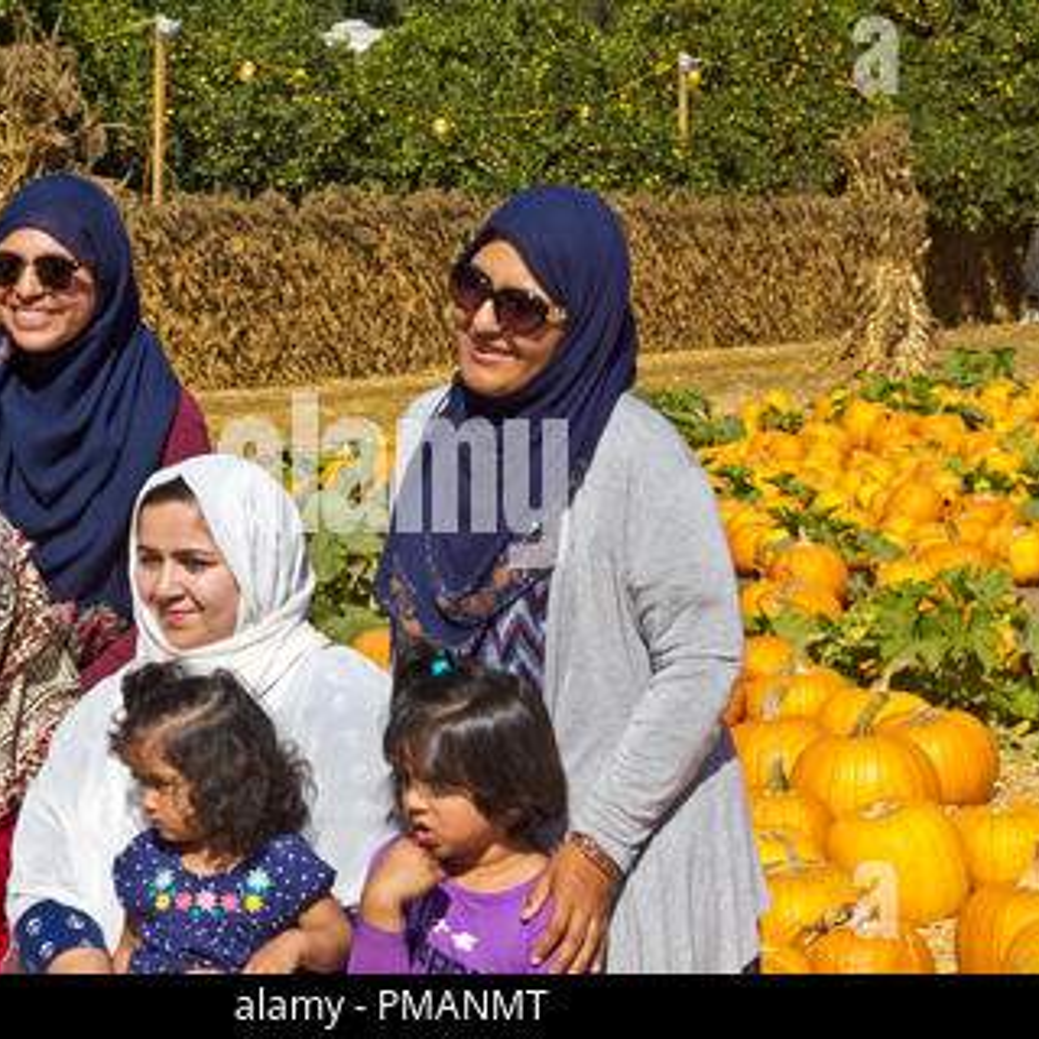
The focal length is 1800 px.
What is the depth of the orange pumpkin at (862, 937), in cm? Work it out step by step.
Opposite edges: (805, 952), (932, 953)
True size ~ 29.5 cm
Apparent size = sqrt((932 - 805)**2 + (953 - 952)**2) = 127 px
Distance from the camera = focal length * true size / apparent size = 1800 * 29.5 / 127 = 418.1 cm
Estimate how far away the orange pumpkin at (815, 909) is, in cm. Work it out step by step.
Opposite edges: (770, 895), (859, 895)
True size ~ 21.8 cm
Apparent size = 859 - 770 = 89 px
Distance from the camera = focal length * true size / apparent size = 1800 * 21.8 / 89 = 440.9 cm
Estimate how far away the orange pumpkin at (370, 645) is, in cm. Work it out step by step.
Opposite edges: (383, 626), (383, 669)
True size ~ 13.9 cm
Apparent size = 669 - 626 = 43 px
Distance from the camera = focal length * true size / apparent size = 1800 * 13.9 / 43 = 581.9 cm
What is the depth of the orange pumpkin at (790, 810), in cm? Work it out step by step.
Opposite edges: (750, 795), (830, 824)
True size ~ 24.0 cm
Apparent size = sqrt((830 - 750)**2 + (824 - 795)**2) = 85 px
Distance from the camera = focal length * true size / apparent size = 1800 * 24.0 / 85 = 508.2 cm
